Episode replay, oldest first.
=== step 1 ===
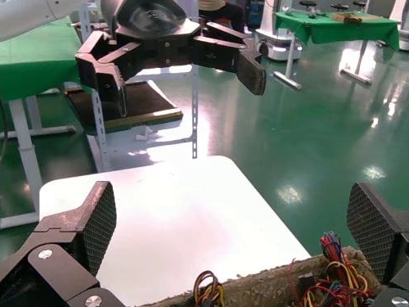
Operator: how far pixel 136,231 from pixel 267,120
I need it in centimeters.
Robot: 216
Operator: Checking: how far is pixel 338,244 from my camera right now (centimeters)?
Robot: 42
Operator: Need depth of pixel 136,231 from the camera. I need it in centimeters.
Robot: 85
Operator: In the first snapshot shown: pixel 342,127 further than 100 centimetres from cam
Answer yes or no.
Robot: yes
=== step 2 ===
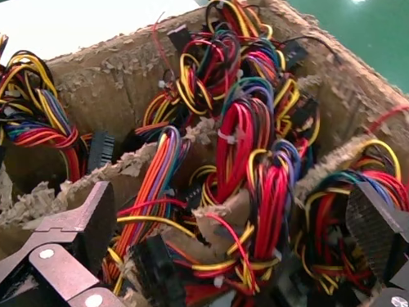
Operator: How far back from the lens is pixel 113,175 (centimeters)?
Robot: 25
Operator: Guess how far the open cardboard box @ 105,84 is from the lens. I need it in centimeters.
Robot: 30
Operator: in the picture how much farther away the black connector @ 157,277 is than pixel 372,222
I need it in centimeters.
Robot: 8
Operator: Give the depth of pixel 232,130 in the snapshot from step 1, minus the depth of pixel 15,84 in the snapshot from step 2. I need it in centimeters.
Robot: 245
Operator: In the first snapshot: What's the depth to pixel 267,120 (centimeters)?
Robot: 285
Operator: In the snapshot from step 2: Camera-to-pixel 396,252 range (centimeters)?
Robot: 11
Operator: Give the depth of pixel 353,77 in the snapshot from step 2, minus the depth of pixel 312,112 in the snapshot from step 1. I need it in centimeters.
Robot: -273
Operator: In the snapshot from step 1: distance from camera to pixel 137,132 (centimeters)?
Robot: 179
